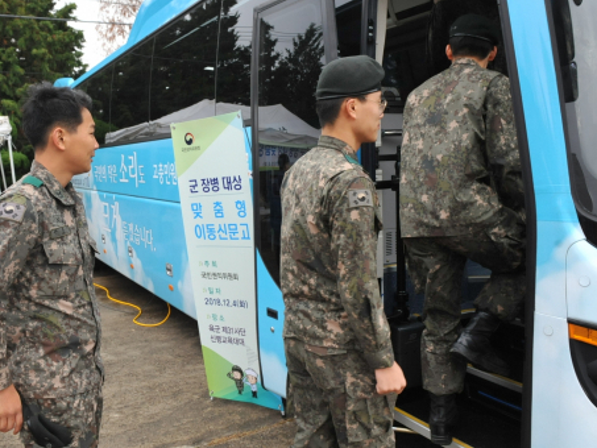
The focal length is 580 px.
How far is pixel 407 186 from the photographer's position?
2998 mm

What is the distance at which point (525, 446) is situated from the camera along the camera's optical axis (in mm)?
2423

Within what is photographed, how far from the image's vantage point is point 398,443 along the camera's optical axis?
375 cm

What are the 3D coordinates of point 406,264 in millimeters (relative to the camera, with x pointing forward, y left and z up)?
(3382, -612, -228)

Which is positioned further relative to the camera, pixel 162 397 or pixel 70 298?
pixel 162 397

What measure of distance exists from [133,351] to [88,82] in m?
5.43

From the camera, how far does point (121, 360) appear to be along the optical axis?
566cm

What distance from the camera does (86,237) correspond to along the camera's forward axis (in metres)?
2.21

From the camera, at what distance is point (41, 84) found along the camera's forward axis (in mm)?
2196

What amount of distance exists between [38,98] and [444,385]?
224cm

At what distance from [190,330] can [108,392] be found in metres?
1.88

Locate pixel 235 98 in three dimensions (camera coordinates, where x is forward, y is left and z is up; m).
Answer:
(4.49, 0.49, 0.98)

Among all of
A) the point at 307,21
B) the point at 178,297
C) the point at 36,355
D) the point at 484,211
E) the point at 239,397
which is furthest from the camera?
the point at 178,297

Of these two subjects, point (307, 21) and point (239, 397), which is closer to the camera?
point (307, 21)

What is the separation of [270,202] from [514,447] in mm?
1917

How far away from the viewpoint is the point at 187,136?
425 cm

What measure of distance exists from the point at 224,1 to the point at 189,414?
10.6 feet

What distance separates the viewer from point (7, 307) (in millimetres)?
1985

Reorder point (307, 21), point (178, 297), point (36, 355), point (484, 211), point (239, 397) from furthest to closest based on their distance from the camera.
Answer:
1. point (178, 297)
2. point (239, 397)
3. point (307, 21)
4. point (484, 211)
5. point (36, 355)

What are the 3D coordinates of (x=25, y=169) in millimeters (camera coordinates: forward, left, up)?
(18011, 8687, 1743)

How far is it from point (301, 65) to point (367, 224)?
1789mm

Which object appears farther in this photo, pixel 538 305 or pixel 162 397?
pixel 162 397

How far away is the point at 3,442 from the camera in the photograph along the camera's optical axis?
3985 millimetres
